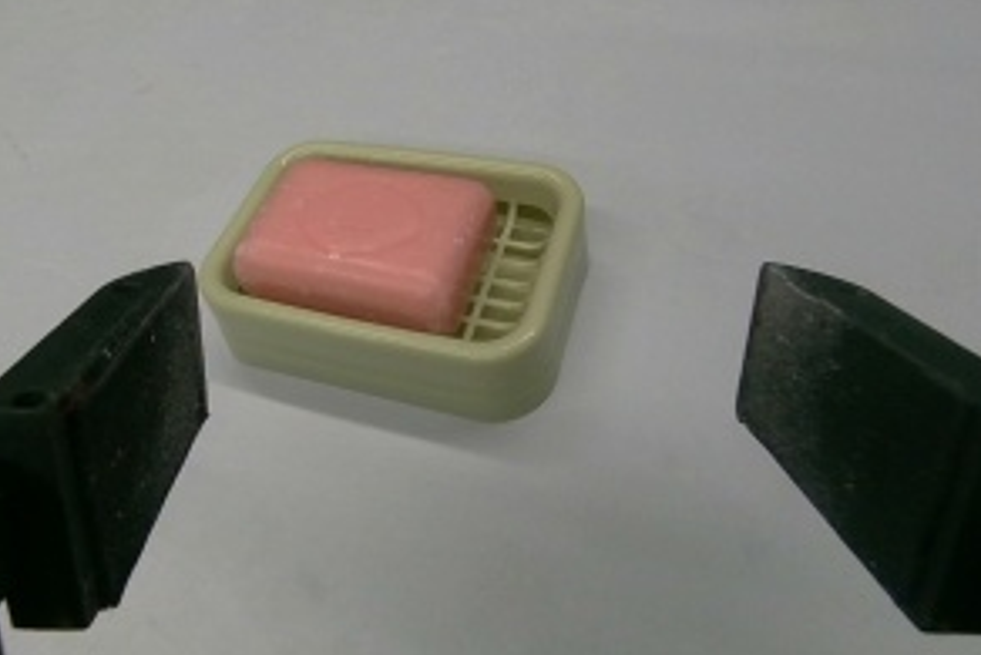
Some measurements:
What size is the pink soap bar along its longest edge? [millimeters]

Looks like 76 mm.

